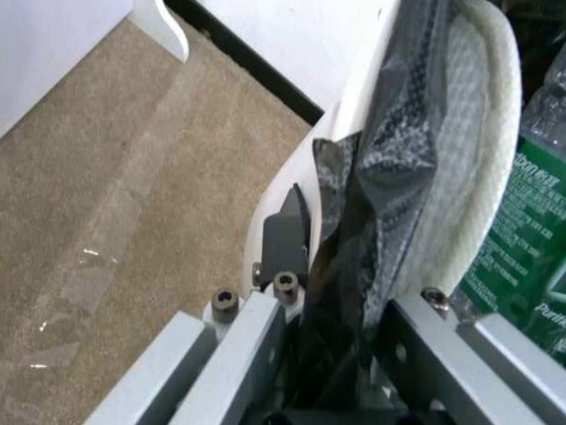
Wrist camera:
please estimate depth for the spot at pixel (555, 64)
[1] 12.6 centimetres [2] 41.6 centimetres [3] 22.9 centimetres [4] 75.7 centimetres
[1] 12.6 centimetres

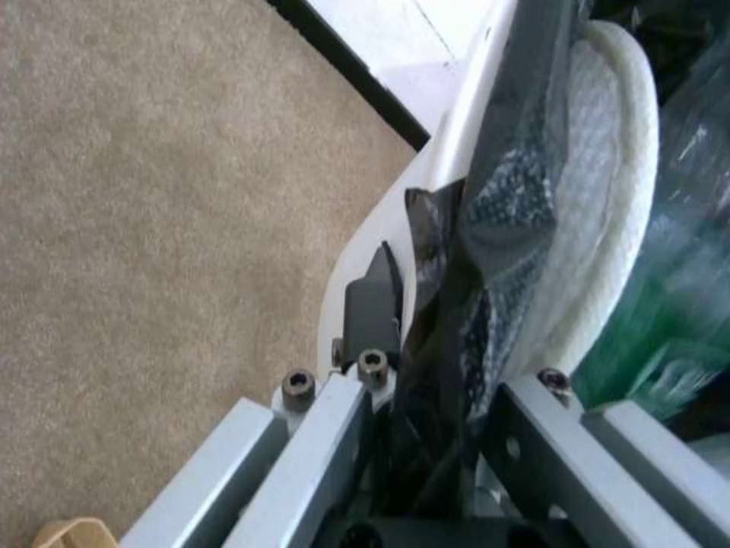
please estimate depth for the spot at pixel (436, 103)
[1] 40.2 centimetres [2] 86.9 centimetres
[2] 86.9 centimetres

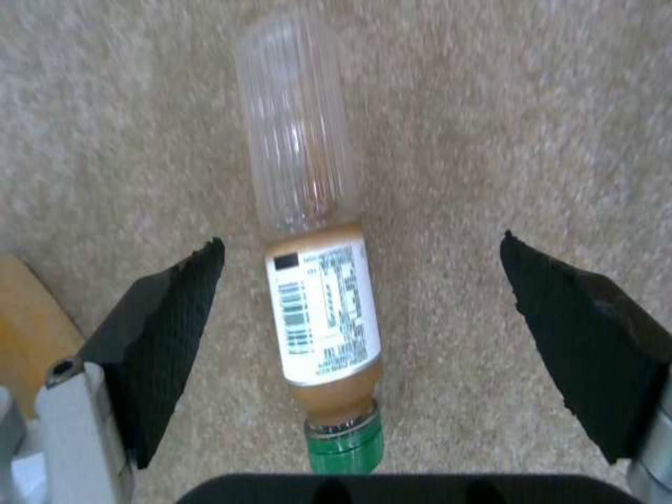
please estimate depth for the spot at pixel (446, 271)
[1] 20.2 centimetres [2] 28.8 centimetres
[1] 20.2 centimetres

